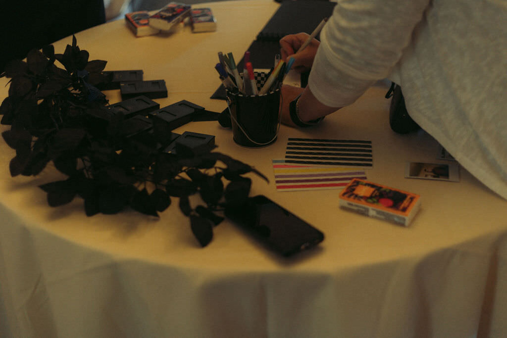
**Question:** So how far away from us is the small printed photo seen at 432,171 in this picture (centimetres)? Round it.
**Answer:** The depth is 110 cm.

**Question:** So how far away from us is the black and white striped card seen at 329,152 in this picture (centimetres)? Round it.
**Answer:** The depth is 116 cm.

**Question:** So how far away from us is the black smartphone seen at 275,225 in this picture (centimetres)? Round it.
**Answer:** The depth is 96 cm.

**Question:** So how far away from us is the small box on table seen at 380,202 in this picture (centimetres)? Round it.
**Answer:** The depth is 99 cm.

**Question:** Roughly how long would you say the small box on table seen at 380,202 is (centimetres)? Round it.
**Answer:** Approximately 11 cm.

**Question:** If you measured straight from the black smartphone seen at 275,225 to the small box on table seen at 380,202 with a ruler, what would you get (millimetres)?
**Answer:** Roughly 151 mm.

